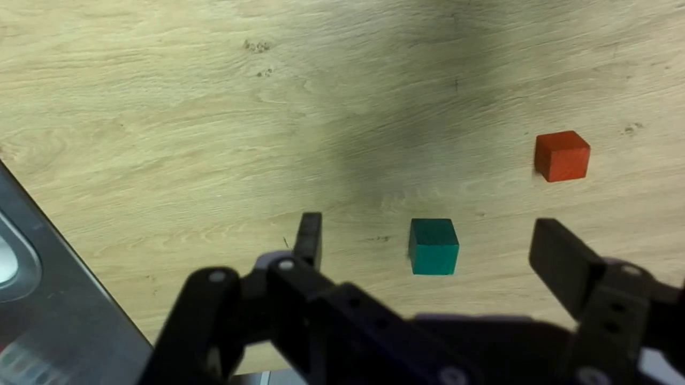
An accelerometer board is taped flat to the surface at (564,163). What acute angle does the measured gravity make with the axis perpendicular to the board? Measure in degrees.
8°
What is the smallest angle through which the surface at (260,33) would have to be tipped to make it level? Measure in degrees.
0°
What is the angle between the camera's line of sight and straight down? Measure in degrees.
34°
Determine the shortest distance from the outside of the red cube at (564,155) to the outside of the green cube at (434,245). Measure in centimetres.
11.3 centimetres
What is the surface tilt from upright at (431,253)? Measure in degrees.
79°
